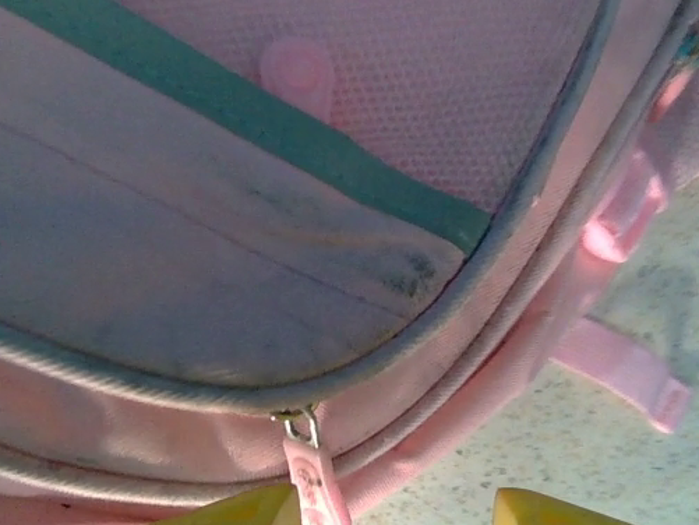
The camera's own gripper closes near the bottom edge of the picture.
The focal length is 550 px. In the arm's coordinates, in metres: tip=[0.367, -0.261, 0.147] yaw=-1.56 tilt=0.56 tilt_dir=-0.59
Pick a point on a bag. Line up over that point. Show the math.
Bag: pixel (331, 147)
Where the gripper would land: (346, 460)
Offset right in the picture ≈ -0.009 m
Offset up in the picture ≈ 0.065 m
Picture right, in the arm's axes = (cos(yaw), sin(yaw)) = (cos(-1.56), sin(-1.56)) = (0.011, -1.000)
Picture up, in the arm's axes = (-sin(yaw), cos(yaw)) = (1.000, 0.011)
Move = offset right × picture right + offset up × picture up = -0.009 × (0.011, -1.000) + 0.065 × (1.000, 0.011) = (0.065, 0.010) m
Goal = tip + move = (0.367, -0.261) + (0.065, 0.010) = (0.432, -0.251) m
Length of the move = √(0.065² + 0.010²) = 0.066 m
Lined up to begin with (within 0.02 m)? 0.066 ≥ 0.02, so no
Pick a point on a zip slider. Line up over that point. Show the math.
Zip slider: pixel (325, 513)
Where the gripper would land: (346, 460)
Offset right in the picture ≈ -0.007 m
Offset up in the picture ≈ -0.008 m
Picture right, in the arm's axes = (cos(yaw), sin(yaw)) = (cos(-1.56), sin(-1.56)) = (0.011, -1.000)
Picture up, in the arm's axes = (-sin(yaw), cos(yaw)) = (1.000, 0.011)
Move = offset right × picture right + offset up × picture up = -0.007 × (0.011, -1.000) + (-0.008) × (1.000, 0.011) = (-0.008, 0.007) m
Goal = tip + move = (0.367, -0.261) + (-0.008, 0.007) = (0.359, -0.254) m
Length of the move = √((-0.008)² + 0.007²) = 0.011 m
Lined up to begin with (within 0.02 m)? 0.011 < 0.02, so yes
